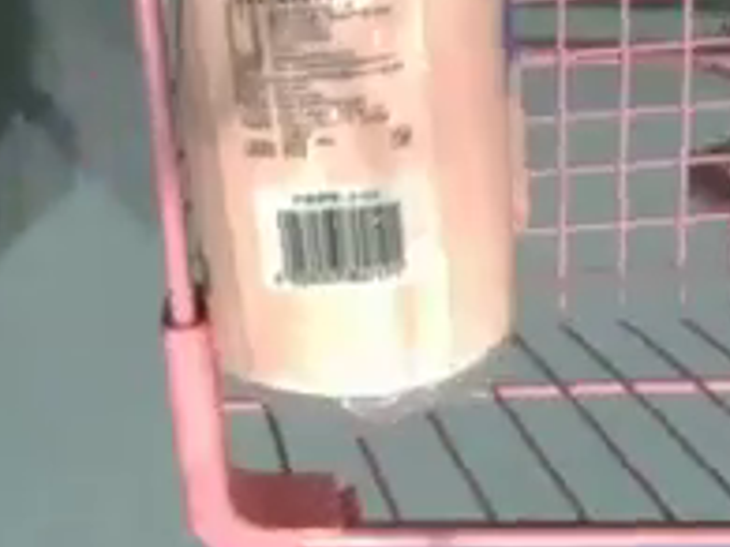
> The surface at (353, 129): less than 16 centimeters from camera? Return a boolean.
False
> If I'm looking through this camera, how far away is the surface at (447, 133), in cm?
The camera is 29.1 centimeters from the surface at (447, 133).
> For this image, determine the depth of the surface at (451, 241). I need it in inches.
11.9 inches, roughly.
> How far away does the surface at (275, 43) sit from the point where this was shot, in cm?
27.4 centimeters from the camera.
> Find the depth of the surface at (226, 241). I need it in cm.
Roughly 30.0 centimeters.
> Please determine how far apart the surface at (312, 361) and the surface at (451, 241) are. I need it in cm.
My estimate is 4.5 centimeters.
